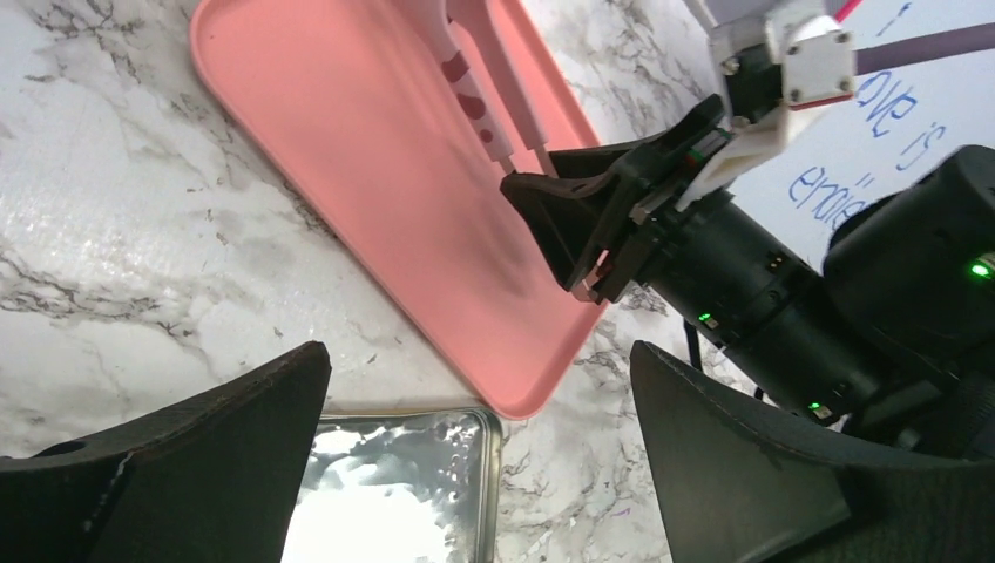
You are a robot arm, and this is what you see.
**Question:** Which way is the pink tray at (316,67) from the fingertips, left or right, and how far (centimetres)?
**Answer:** left by 9.4 cm

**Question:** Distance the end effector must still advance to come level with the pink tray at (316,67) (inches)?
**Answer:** 7.5 in

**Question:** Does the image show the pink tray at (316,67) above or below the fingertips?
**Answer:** above

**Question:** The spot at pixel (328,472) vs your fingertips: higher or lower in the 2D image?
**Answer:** lower

